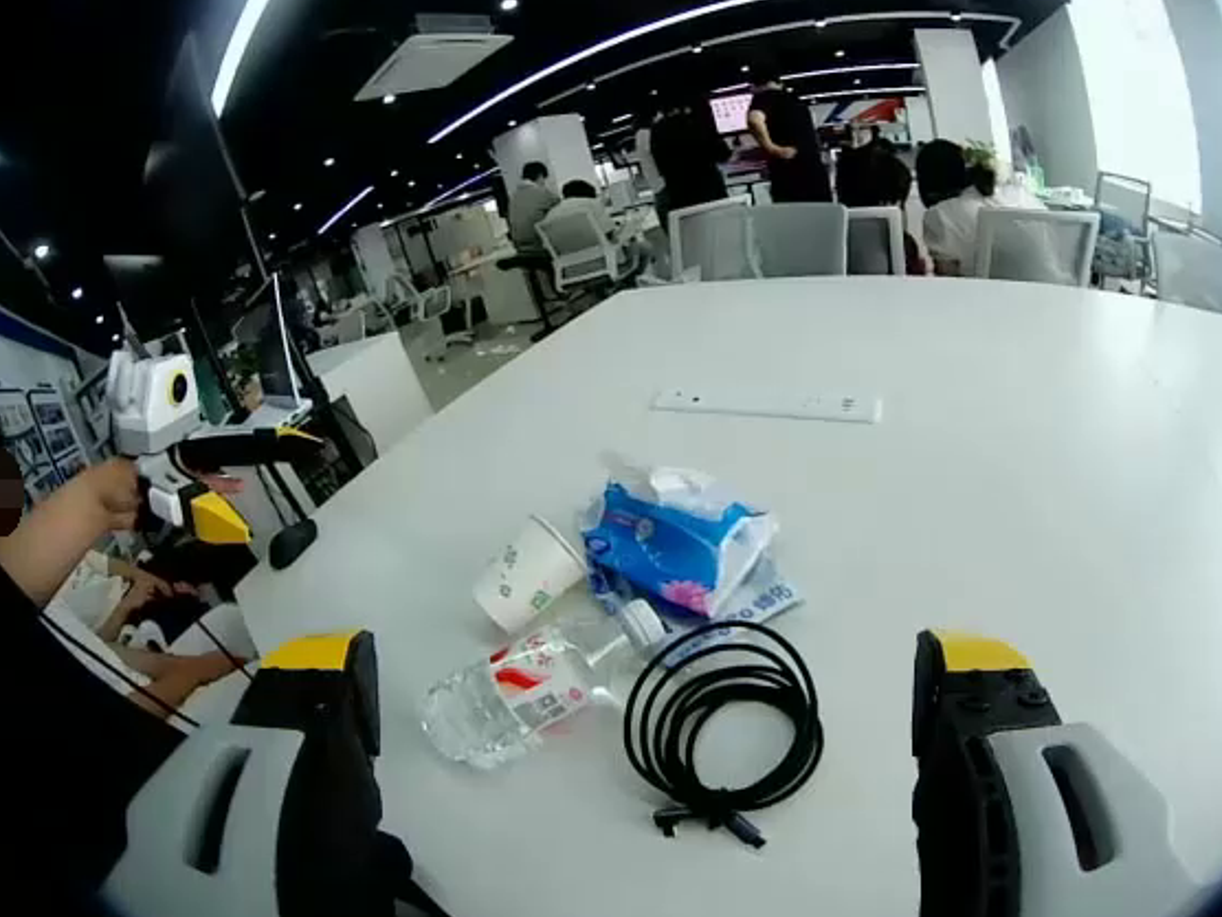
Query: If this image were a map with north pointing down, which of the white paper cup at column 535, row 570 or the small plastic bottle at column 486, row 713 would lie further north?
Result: the small plastic bottle
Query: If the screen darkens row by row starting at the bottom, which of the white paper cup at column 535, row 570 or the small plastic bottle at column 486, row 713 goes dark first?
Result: the small plastic bottle
